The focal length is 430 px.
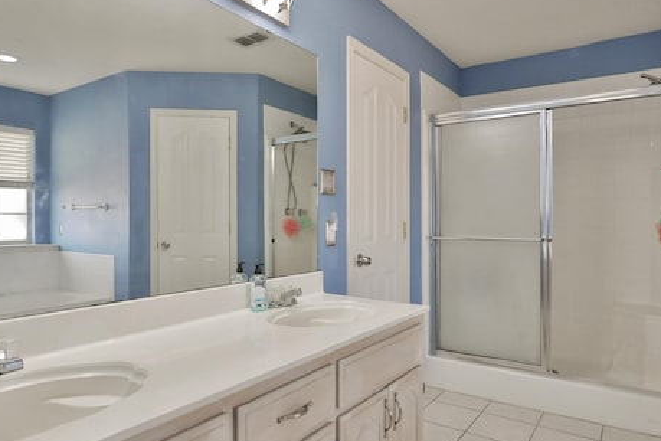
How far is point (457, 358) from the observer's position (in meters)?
3.09

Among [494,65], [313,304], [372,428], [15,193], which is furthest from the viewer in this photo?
[494,65]

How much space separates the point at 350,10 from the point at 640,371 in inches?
106

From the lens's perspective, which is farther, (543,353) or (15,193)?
(543,353)

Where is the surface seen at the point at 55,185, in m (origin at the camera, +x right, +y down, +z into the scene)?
(-0.75, -0.10, 1.17)

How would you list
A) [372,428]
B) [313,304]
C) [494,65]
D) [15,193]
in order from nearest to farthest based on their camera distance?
[15,193] < [372,428] < [313,304] < [494,65]

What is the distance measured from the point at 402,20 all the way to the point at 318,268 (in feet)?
5.80

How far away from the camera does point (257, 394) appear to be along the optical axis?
3.21 ft

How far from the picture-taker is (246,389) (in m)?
0.95

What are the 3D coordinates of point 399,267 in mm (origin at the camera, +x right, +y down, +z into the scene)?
(436, 295, 2748)

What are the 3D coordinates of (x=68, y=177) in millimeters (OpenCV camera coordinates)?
(-728, -118, 1194)

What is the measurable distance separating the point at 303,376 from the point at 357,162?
139 cm

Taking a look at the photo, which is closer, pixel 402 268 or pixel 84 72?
pixel 84 72

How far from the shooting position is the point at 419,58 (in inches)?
120

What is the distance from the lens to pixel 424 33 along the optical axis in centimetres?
306

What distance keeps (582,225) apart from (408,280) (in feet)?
3.95

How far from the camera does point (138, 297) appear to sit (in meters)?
1.34

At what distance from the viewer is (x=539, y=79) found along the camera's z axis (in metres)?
3.50

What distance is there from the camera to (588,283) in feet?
9.36

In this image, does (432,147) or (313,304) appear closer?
(313,304)

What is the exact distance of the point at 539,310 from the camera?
2.87 m

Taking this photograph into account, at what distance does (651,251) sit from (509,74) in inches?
70.6

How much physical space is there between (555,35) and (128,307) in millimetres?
3288
